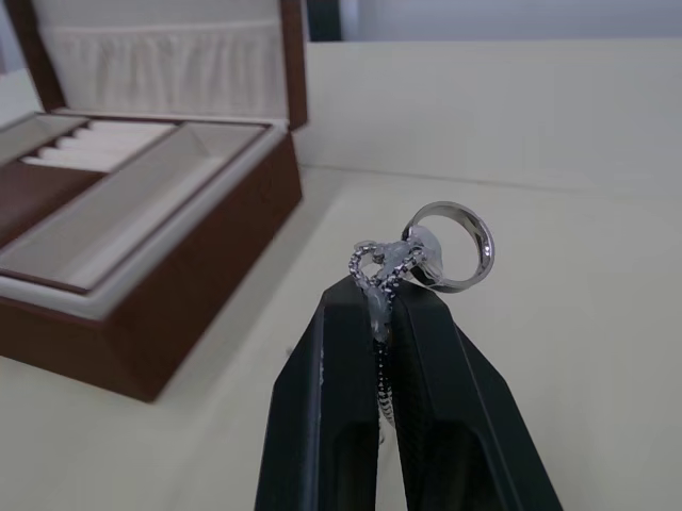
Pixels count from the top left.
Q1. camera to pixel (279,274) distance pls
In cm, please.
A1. 24.0 centimeters

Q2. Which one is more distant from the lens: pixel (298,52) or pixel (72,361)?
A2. Pixel (298,52)

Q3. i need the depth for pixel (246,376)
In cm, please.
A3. 18.6 centimeters

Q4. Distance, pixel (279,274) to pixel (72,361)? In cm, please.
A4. 10.8 centimeters

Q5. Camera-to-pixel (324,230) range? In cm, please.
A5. 27.0 centimeters

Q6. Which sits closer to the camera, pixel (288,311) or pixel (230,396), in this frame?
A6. Pixel (230,396)

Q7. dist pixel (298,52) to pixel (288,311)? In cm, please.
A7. 16.6 centimeters

